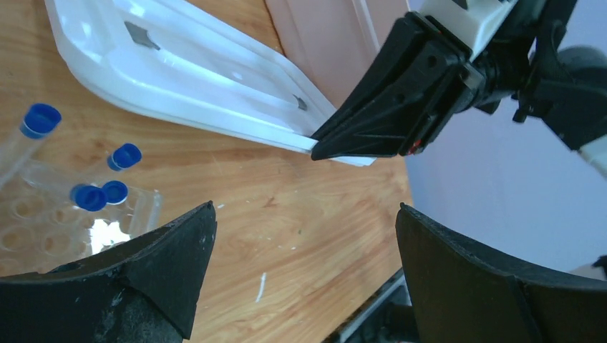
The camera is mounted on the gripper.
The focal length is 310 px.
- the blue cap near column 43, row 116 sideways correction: Left: 13 centimetres.
